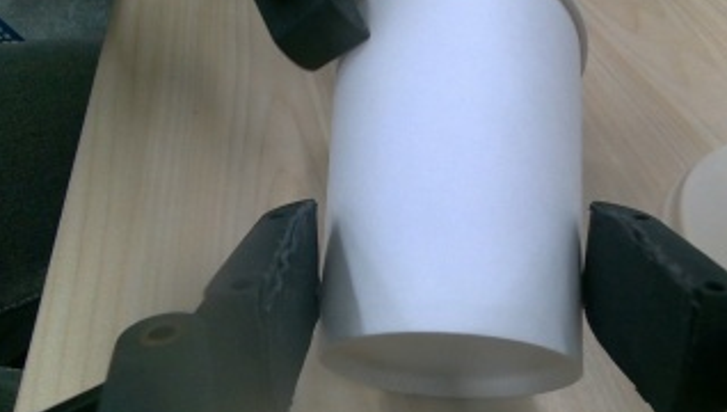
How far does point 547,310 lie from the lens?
0.076m

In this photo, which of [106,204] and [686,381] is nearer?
[686,381]

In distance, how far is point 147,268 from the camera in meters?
0.153

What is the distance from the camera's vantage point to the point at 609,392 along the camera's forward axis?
0.125m

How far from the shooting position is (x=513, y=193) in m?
0.080

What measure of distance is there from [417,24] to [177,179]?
111 mm

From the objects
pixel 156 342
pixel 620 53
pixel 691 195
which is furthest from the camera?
pixel 620 53

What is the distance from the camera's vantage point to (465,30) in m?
0.093

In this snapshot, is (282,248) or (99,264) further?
(99,264)

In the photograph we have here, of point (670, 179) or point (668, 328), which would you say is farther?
point (670, 179)

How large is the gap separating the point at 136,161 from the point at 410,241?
0.444 feet

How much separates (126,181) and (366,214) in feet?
0.395

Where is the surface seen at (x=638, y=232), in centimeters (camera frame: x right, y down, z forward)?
(4.4, 0.4, 7.5)

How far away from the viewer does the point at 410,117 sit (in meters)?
0.088

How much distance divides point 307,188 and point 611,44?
0.516ft

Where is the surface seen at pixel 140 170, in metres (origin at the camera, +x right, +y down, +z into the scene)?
(-0.076, -0.012, 0.178)

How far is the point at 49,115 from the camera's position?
0.939 feet

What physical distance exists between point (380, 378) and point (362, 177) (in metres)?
0.037

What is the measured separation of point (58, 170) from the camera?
11.00 inches

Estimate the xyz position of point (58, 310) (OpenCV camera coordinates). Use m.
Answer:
(-0.085, 0.029, 0.146)

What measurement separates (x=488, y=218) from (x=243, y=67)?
163 mm

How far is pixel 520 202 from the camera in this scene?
0.080 m

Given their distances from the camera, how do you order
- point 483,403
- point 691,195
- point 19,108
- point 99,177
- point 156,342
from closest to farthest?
point 156,342, point 483,403, point 691,195, point 99,177, point 19,108
